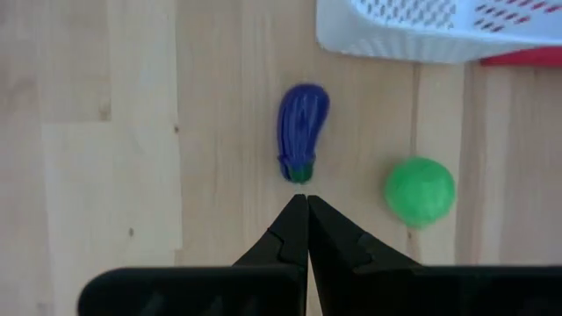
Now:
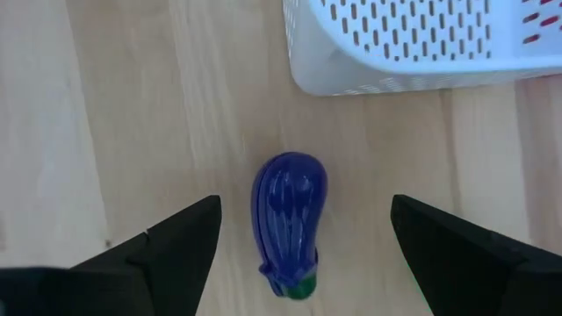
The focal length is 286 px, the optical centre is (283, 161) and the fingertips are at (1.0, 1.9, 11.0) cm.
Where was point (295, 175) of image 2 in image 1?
[309, 95]
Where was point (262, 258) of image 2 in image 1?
[280, 151]
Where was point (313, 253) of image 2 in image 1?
[313, 153]
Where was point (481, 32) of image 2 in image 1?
[448, 8]
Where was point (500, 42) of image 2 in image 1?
[459, 19]
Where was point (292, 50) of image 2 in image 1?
[319, 15]
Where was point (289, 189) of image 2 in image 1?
[305, 107]
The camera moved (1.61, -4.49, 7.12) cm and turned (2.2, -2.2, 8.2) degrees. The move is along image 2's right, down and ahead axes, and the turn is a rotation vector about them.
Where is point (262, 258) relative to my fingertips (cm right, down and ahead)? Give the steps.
In image 1: (280, 151)
Lens distortion: small
Without the rotation = (280, 151) rotated by (-2.2, 2.2, -8.2) degrees = (290, 162)
Disparity in y = 162 - 258 = -96 px
Pixels from centre = 162 - 161 = 1 px
Depth = (focal length · move down - pixels from centre · move ahead) / disparity = (286 · (-4.49) - 1 · 7.12) / (-96) = (-1284.14 - 7.12) / (-96) = -1291.26 / (-96) = 13.5 cm
Right of the camera = (x - centre x) · depth / focal length = (262 - 283) · 13.5 / 286 = -1.0 cm
Down from the camera = (y - centre y) · depth / focal length = (258 - 161) · 13.5 / 286 = 4.6 cm
Offset = (right, down, depth) - fingertips = (-1.0, 4.6, 13.5) - (1.0, 1.9, 11.0) = (-2.0, 2.7, 2.5) cm
Would the fingertips close on that exact spot? no
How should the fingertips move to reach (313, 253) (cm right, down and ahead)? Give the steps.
In image 1: (313, 153)
Lens distortion: small
Without the rotation = (313, 153) rotated by (-2.2, 2.2, -8.2) degrees = (323, 159)
Disparity in y = 159 - 253 = -94 px
Pixels from centre = 159 - 161 = -2 px
Depth = (focal length · move down - pixels from centre · move ahead) / disparity = (286 · (-4.49) - (-2) · 7.12) / (-94) = (-1284.14 - (-14.24)) / (-94) = -1269.9 / (-94) = 13.5 cm
Right of the camera = (x - centre x) · depth / focal length = (313 - 283) · 13.5 / 286 = 1.4 cm
Down from the camera = (y - centre y) · depth / focal length = (253 - 161) · 13.5 / 286 = 4.3 cm
Offset = (right, down, depth) - fingertips = (1.4, 4.3, 13.5) - (1.0, 1.9, 11.0) = (0.4, 2.4, 2.5) cm
Would the fingertips close on that exact spot? no
